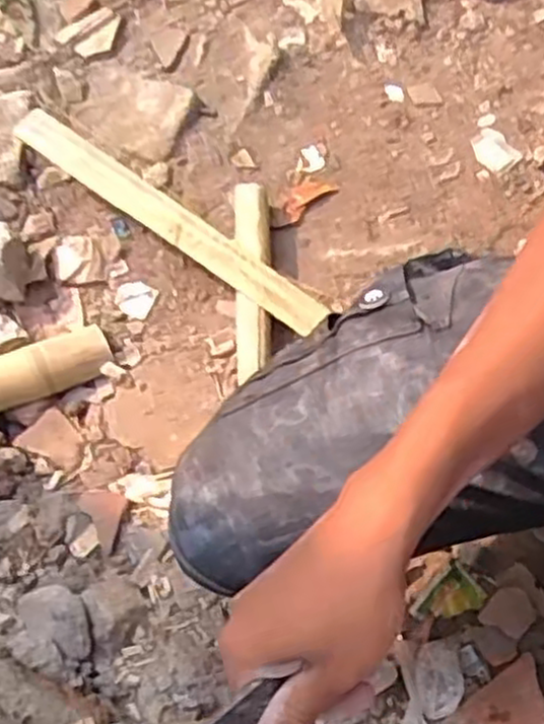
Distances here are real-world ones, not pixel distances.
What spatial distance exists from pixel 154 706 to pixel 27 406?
0.317 metres

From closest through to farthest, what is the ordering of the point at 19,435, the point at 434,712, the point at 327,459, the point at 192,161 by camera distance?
the point at 327,459 → the point at 434,712 → the point at 19,435 → the point at 192,161

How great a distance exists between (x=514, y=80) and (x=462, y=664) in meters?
0.680

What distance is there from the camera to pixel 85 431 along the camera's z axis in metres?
0.787

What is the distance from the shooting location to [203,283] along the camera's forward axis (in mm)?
849

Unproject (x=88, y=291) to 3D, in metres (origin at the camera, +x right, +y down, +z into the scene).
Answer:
(-0.186, -0.068, 0.857)

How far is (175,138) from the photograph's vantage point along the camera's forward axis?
91.8 centimetres

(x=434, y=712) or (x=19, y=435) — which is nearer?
(x=434, y=712)

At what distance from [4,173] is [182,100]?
208mm

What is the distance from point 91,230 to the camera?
34.64 inches

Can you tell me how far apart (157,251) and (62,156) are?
0.133 meters

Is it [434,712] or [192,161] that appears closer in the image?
[434,712]

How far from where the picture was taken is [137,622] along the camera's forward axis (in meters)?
0.672

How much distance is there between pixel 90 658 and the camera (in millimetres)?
655

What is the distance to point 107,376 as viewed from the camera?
79.9cm

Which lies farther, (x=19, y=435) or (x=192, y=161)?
(x=192, y=161)

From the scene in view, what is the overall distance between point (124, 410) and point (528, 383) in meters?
0.508

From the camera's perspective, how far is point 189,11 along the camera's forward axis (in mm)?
1036

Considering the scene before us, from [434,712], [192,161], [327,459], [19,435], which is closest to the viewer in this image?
[327,459]

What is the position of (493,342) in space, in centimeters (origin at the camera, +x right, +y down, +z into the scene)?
(10.5, -0.9, 36.3)

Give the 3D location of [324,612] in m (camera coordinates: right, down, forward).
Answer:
(0.023, 0.111, 0.334)

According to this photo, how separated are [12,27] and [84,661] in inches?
29.58

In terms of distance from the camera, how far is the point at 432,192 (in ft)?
2.876
